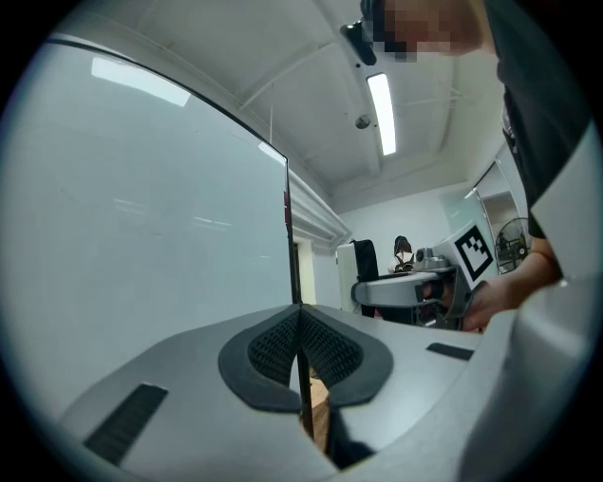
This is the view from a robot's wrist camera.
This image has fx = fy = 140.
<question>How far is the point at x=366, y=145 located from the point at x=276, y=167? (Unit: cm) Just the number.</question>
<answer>271.1</answer>
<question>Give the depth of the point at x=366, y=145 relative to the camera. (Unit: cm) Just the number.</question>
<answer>228.0</answer>
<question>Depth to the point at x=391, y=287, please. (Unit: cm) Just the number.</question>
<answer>13.0</answer>
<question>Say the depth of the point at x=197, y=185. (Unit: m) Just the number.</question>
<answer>0.242</answer>
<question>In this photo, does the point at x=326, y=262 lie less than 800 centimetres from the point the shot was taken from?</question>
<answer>Yes</answer>
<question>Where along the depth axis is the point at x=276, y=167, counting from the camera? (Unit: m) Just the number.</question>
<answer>0.480</answer>
